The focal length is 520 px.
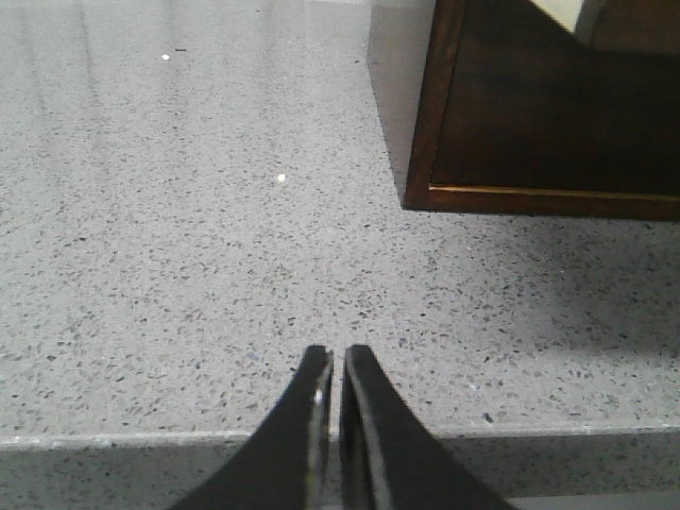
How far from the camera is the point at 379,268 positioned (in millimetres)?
226

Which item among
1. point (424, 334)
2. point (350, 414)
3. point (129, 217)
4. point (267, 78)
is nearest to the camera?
point (350, 414)

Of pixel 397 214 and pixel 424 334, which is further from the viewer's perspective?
pixel 397 214

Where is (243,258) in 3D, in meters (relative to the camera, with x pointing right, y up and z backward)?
(-0.041, -0.011, -0.224)

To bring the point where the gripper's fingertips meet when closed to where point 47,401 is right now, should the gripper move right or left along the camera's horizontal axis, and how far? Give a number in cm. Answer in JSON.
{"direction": "left", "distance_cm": 8.9}

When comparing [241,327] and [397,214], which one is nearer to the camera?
[241,327]

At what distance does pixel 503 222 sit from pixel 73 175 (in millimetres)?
219

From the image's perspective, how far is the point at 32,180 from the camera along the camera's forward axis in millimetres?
264

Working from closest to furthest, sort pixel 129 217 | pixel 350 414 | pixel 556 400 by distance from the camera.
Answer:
pixel 350 414, pixel 556 400, pixel 129 217

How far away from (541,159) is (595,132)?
0.026 m

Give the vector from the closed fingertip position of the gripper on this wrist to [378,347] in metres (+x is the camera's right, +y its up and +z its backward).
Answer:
(0.014, -0.008, -0.071)

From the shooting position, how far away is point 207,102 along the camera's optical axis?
1.191 feet

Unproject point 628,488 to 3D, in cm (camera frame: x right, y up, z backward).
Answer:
(9.6, -8.5, -17.6)

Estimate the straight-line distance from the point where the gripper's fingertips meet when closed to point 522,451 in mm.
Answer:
82

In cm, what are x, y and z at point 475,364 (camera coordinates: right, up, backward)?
(4.7, -4.6, -18.4)

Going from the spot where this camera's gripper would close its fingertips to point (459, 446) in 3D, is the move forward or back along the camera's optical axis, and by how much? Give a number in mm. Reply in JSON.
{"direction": "forward", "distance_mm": 46}

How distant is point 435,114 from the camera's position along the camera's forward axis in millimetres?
233

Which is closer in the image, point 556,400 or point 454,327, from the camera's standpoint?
point 556,400

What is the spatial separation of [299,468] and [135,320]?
0.139 m

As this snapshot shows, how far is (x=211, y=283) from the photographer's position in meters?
0.210

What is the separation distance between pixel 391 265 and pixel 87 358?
0.122 metres

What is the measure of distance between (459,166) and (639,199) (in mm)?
94

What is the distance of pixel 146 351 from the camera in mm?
179

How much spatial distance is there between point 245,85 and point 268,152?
113 mm

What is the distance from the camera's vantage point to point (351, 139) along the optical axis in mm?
332

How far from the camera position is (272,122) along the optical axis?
344mm

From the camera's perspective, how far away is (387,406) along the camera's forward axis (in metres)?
0.086
